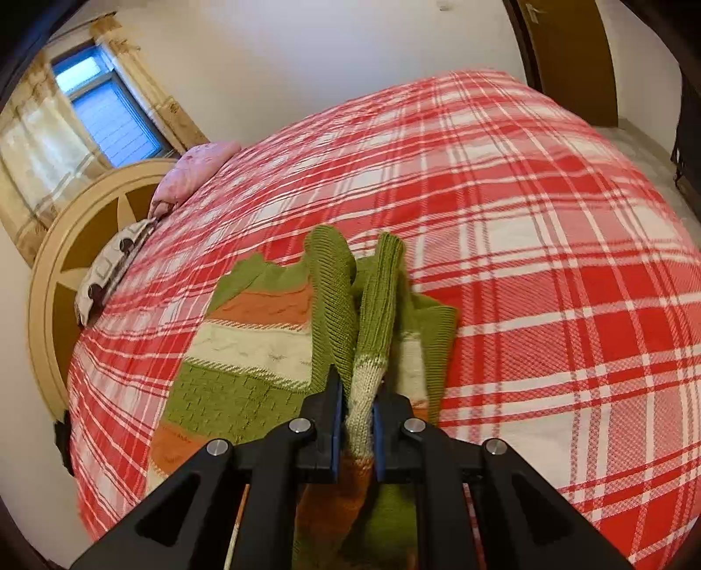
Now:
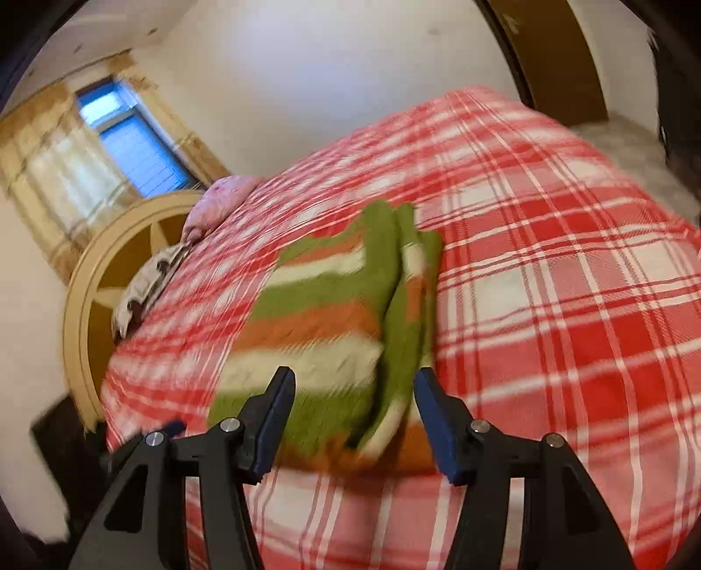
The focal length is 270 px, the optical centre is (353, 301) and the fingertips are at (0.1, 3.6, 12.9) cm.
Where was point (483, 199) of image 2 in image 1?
[523, 246]
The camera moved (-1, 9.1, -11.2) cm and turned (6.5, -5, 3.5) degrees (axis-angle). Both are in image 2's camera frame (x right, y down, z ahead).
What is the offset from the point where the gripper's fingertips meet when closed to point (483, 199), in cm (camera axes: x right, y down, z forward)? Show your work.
Same point in image 1: (523, 246)
Lens distortion: significant, but it mostly cancels in the depth
Corrected for the turn = (523, 246) rotated by (-6.5, 5, -3.5) degrees = (551, 264)
Parallax in x = 551 - 483 = 68 px
Pixels from centre = 551 - 353 = 198 px
Depth = (focal length · move right - pixels from centre · move ahead) / parallax = (270 · (-1) - 198 · (-11.2)) / 68 = (-270 - (-2217.6)) / 68 = 1947.6 / 68 = 28.6 cm
Right of the camera ≈ 15.8 cm
Down from the camera ≈ -12.6 cm
Offset = (right, down, depth) - fingertips = (15.8, -12.6, 28.6) - (0.1, 3.6, 12.9) = (15.7, -16.2, 15.7) cm
Is that point where the fingertips would close? no
